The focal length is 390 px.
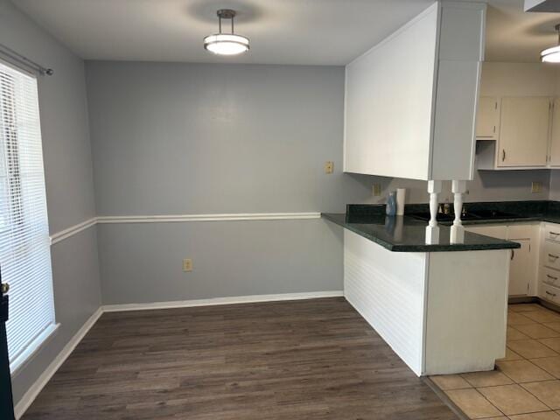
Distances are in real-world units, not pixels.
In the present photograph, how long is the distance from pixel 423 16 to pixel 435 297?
1800mm

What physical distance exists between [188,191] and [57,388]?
1961 mm

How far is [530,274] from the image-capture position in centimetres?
389

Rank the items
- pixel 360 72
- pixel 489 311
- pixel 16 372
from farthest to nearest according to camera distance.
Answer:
pixel 360 72 → pixel 489 311 → pixel 16 372

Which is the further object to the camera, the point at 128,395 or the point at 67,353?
the point at 67,353

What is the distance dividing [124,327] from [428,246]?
2633 millimetres

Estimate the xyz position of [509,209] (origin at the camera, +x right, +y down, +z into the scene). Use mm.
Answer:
(2480, -5, 4250)

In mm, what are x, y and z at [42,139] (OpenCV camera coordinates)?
(-1596, -473, 2645)

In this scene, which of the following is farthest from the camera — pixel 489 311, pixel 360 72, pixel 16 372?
pixel 360 72

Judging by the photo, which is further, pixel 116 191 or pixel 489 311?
pixel 116 191

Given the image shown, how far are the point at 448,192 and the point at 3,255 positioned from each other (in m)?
3.85

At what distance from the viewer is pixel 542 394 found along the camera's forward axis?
7.98 feet

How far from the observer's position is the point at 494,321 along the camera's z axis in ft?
8.70

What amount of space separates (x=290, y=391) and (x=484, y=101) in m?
3.19

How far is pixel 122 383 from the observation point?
8.51 ft

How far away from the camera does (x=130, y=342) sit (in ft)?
10.4

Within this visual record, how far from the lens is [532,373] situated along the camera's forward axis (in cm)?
268

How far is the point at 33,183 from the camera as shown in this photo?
8.25 ft

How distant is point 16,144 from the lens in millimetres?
2342

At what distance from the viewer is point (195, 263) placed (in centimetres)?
394

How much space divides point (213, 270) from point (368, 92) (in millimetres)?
2258

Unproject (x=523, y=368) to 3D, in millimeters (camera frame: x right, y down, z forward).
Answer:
(1692, 1103, 2732)

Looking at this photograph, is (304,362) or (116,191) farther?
(116,191)
